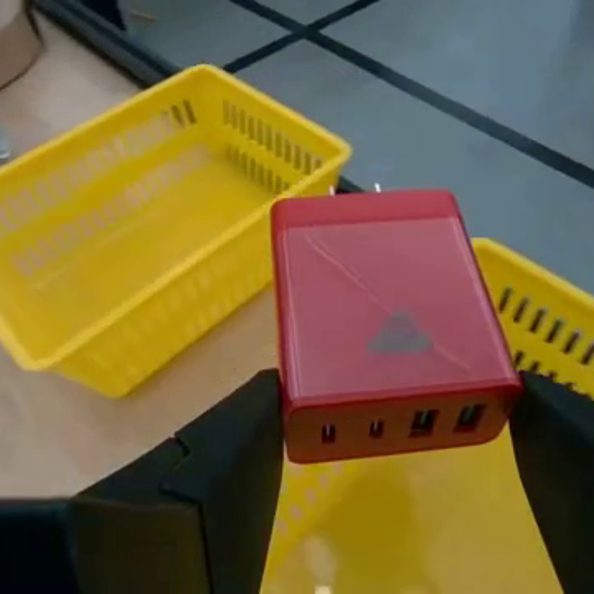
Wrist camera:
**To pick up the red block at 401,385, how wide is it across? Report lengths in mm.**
44 mm.

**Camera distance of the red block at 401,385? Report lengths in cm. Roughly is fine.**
10 cm.

